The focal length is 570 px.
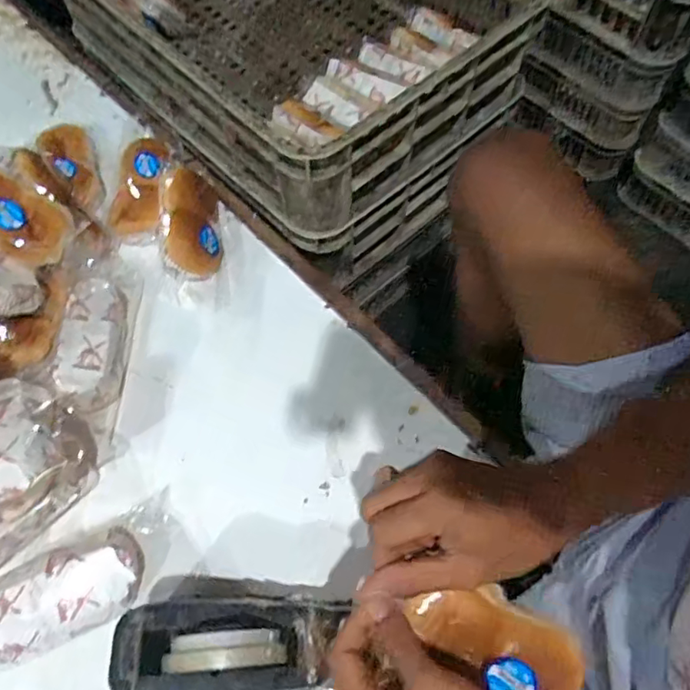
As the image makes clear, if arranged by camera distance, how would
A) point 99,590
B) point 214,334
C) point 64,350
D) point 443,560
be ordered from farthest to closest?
point 214,334 > point 64,350 > point 99,590 > point 443,560

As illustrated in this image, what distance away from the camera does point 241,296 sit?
683mm

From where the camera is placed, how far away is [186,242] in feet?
2.149

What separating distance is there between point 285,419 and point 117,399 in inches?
7.21

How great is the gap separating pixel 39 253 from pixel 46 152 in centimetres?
19.9

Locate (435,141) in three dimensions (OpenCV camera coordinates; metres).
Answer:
(0.111, -0.249, 0.698)

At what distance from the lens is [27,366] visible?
60.3cm

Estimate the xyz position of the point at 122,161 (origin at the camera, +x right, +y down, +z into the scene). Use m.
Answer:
(-0.291, -0.240, 0.746)

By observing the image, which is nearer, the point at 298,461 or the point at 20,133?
the point at 298,461

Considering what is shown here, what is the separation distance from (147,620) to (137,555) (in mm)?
110

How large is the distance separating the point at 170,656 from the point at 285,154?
45.7 centimetres

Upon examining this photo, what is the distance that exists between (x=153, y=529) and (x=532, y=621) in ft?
1.201

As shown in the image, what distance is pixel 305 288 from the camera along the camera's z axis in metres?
0.684

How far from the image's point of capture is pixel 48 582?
19.87 inches

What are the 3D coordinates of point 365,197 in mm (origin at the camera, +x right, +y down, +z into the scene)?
(25, -178, 687)

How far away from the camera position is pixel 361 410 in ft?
2.036

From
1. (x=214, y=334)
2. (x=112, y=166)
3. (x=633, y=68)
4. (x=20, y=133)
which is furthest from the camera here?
(x=633, y=68)

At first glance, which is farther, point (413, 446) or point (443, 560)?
point (413, 446)

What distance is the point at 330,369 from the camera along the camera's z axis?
2.104 ft

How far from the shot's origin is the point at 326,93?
69.7cm

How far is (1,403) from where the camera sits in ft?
1.827

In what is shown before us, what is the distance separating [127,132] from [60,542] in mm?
533
